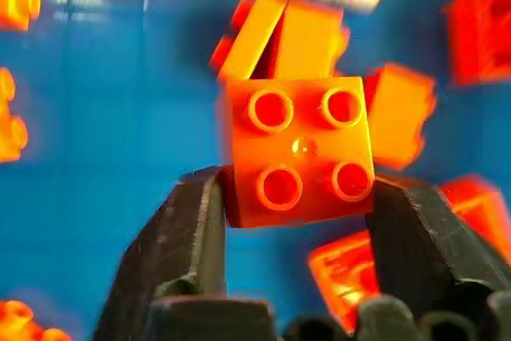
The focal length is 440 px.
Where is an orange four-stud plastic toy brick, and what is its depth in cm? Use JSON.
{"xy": [302, 140], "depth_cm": 10.0}
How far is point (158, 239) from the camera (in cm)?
7.4
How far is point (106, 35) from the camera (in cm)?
15.4
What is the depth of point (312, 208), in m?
0.100
